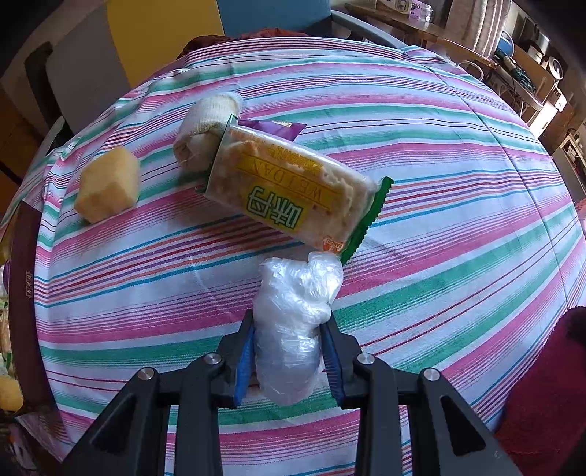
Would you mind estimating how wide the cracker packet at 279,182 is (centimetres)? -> about 5.1cm
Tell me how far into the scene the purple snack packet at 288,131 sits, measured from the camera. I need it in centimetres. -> about 14.0cm
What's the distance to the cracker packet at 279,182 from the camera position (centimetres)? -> about 12.1cm
